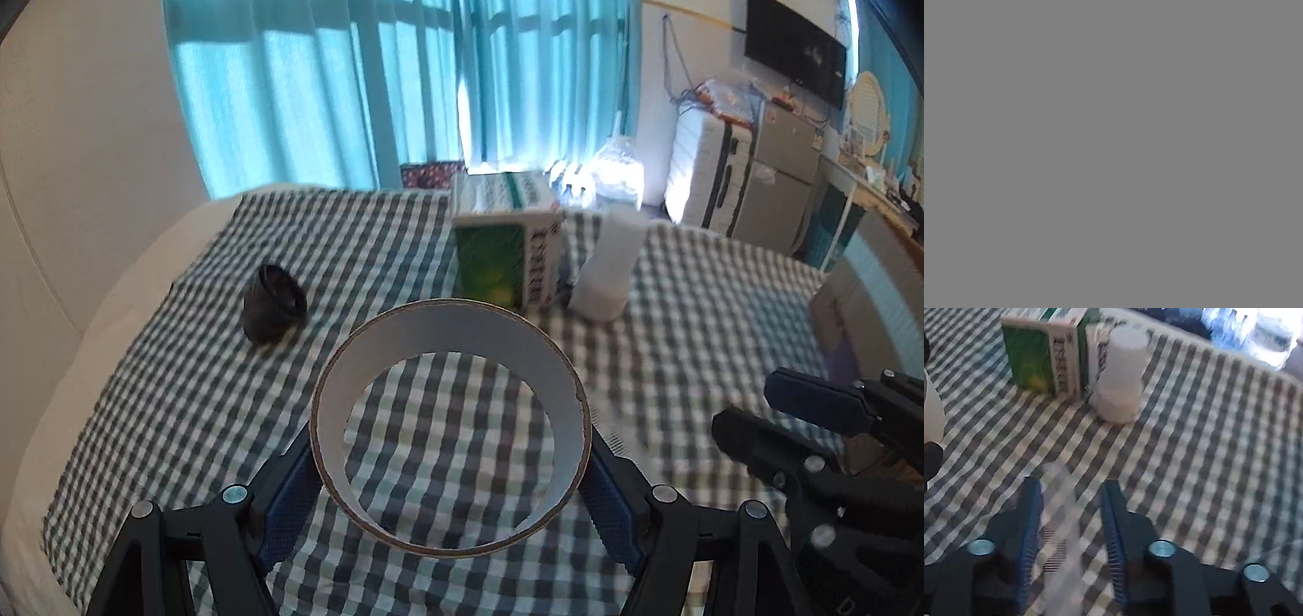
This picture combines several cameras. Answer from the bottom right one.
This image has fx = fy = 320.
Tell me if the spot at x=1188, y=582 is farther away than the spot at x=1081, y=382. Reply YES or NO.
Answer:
NO
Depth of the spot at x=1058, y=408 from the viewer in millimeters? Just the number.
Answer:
295
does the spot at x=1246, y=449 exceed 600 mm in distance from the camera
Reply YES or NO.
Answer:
NO
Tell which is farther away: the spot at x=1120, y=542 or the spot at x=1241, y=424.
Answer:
spot at x=1241, y=424
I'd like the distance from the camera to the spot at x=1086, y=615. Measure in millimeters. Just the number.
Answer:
200
